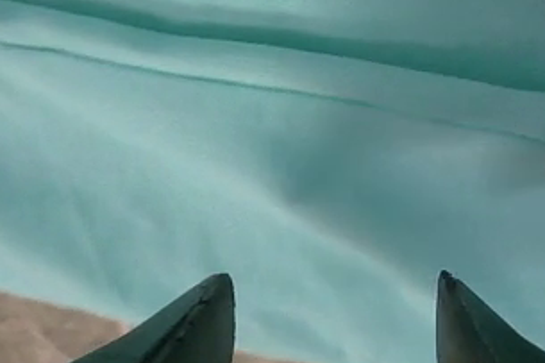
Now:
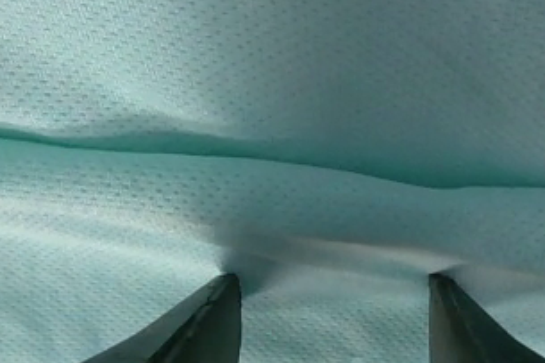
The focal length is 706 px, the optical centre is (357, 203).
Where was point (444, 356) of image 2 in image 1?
on the gripper
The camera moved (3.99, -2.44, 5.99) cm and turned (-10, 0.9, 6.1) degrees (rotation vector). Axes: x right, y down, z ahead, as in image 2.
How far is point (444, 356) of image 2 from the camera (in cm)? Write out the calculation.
Same point in image 1: it moves with the camera, so can't triangulate
Depth ≈ 12.2 cm
